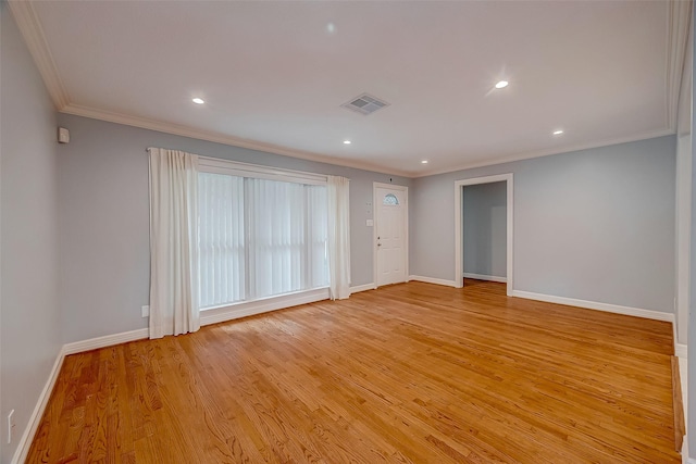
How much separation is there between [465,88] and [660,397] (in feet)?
9.46

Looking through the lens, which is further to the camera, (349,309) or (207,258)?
(349,309)

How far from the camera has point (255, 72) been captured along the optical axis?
7.46ft

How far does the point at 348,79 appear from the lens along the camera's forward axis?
7.80ft

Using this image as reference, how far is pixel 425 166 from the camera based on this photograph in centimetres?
588

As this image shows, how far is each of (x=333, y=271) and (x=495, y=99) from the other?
3.57 m

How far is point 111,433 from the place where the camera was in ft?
5.86

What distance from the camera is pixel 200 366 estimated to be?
2.64m

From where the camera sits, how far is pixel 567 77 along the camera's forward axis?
7.74 ft

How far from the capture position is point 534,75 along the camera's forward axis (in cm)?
232

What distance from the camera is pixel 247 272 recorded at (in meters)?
4.18

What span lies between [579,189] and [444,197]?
91.5 inches

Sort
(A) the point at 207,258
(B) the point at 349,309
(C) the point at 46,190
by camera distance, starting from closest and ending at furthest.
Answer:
1. (C) the point at 46,190
2. (A) the point at 207,258
3. (B) the point at 349,309

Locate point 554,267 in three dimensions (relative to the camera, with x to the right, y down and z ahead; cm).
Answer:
(343, 60, 463)

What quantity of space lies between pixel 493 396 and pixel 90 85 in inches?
168

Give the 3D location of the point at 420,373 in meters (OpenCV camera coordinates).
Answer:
(0.65, 1.26, 2.48)

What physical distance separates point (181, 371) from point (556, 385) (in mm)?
3244

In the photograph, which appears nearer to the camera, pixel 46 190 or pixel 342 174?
pixel 46 190

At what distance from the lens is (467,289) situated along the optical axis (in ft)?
19.0

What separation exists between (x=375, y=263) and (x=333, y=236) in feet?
4.56

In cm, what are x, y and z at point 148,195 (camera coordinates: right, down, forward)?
(-239, -44, 332)

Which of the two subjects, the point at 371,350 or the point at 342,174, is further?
the point at 342,174

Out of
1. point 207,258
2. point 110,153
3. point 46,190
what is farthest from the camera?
point 207,258
